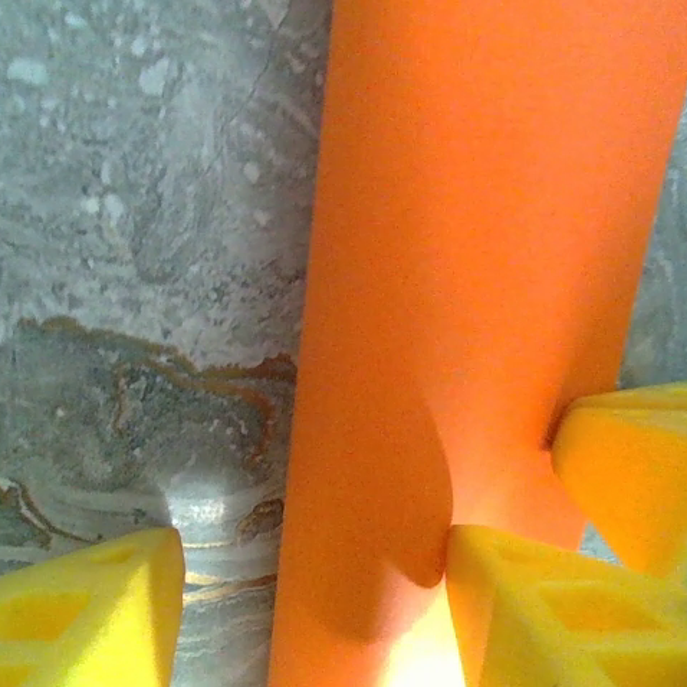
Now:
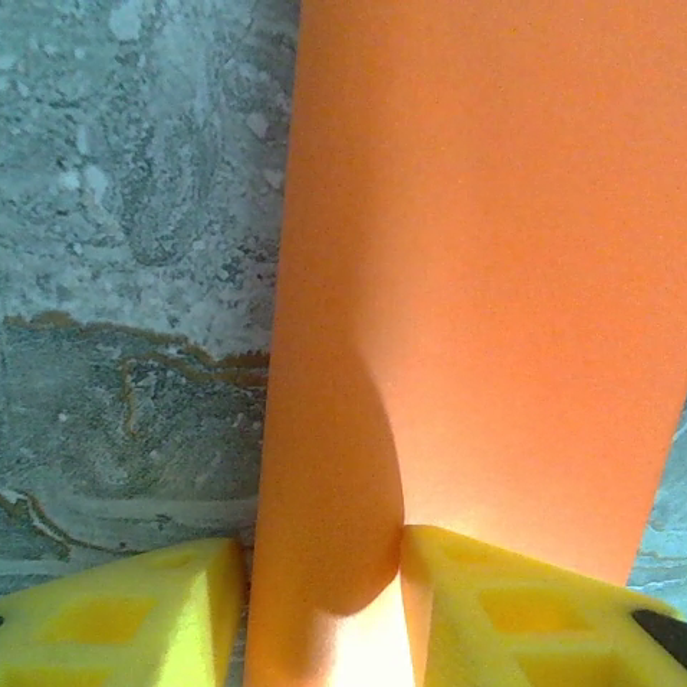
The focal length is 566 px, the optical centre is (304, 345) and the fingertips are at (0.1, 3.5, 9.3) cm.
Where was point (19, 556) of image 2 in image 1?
[3, 543]
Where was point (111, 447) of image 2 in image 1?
[100, 443]
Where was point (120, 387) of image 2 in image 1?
[113, 388]
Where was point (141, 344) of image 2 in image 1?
[136, 351]
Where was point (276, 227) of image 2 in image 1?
[260, 258]
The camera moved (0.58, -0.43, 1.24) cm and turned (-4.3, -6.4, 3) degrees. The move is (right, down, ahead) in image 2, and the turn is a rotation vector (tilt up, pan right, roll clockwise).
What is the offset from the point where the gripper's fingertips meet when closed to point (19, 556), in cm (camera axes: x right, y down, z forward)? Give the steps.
In image 1: (3, 543)
Lens distortion: small
Corrected for the turn = (3, 543) rotated by (4.3, 6.4, -3) degrees = (94, 501)
Parallax in x = 94 − 19 = 75 px
Pixels from centre = 94 − 304 = -210 px
Depth = (focal length × move right − pixels from centre × move ahead) / parallax = (566 × 0.58 − (-210) × 1.24) / 75 = (328.28 − (-260.4)) / 75 = 588.68 / 75 = 7.8 cm
Right of the camera = (x − centre x) × depth / focal length = (19 − 304) × 7.8 / 566 = -3.9 cm
Down from the camera = (y − centre y) × depth / focal length = (556 − 345) × 7.8 / 566 = 2.9 cm
Offset = (right, down, depth) − fingertips = (-3.9, 2.9, 7.8) − (0.1, 3.5, 9.3) = (-4.0, -0.6, -1.5) cm
Between the fingers? maybe
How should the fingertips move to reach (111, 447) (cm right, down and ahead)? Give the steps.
In image 1: (100, 443)
Lens distortion: small
Corrected for the turn = (100, 443) rotated by (4.3, 6.4, -3) degrees = (175, 406)
Parallax in x = 175 − 111 = 64 px
Pixels from centre = 175 − 304 = -129 px
Depth = (focal length × move right − pixels from centre × move ahead) / parallax = (566 × 0.58 − (-129) × 1.24) / 64 = (328.28 − (-159.96)) / 64 = 488.24 / 64 = 7.6 cm
Right of the camera = (x − centre x) × depth / focal length = (111 − 304) × 7.6 / 566 = -2.6 cm
Down from the camera = (y − centre y) × depth / focal length = (447 − 345) × 7.6 / 566 = 1.4 cm
Offset = (right, down, depth) − fingertips = (-2.6, 1.4, 7.6) − (0.1, 3.5, 9.3) = (-2.7, -2.1, -1.7) cm
Between the fingers? no
